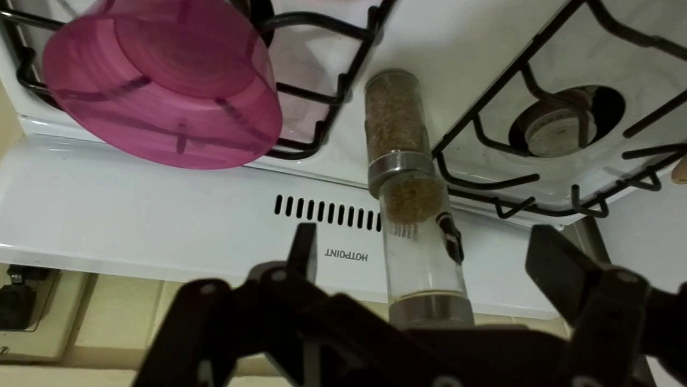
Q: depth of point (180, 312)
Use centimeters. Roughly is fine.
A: About 10 cm
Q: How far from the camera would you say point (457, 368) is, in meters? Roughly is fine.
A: About 0.07 m
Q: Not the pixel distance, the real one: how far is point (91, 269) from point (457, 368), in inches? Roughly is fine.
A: About 14 in
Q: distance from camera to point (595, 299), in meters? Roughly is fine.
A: About 0.10 m
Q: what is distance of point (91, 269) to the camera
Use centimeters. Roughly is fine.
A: About 33 cm
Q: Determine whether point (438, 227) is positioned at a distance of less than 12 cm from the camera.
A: Nope
